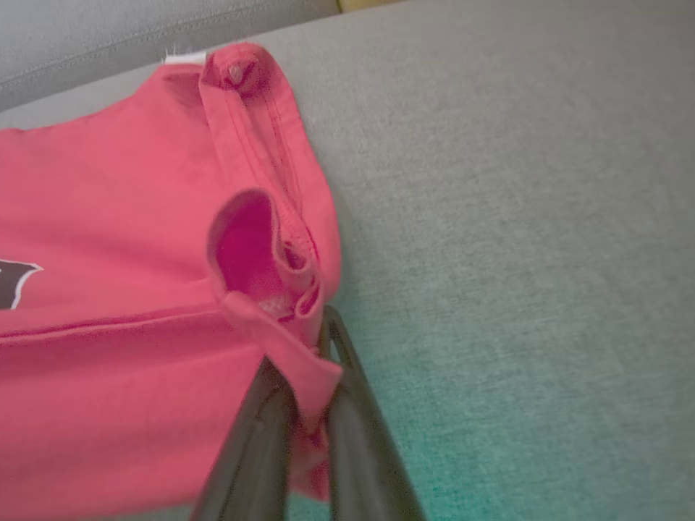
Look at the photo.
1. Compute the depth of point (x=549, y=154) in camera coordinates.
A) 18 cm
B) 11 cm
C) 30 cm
A) 18 cm
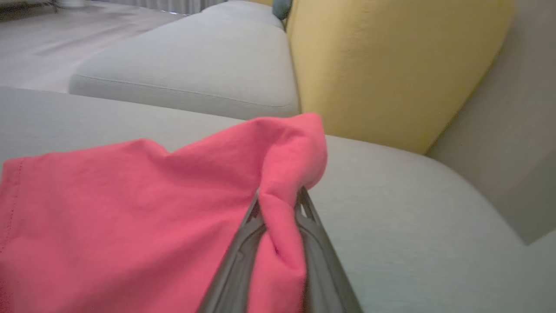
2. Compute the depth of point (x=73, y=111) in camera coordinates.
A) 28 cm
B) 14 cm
A) 28 cm
